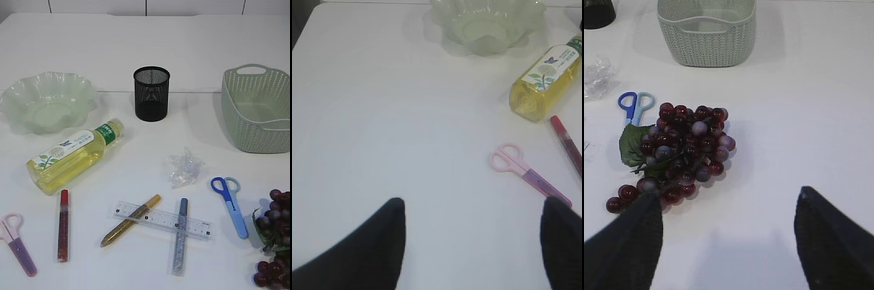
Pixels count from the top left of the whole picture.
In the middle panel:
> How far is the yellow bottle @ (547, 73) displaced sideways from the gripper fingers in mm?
For the yellow bottle @ (547, 73): 112mm to the right.
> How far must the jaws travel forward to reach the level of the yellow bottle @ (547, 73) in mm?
Roughly 348mm.
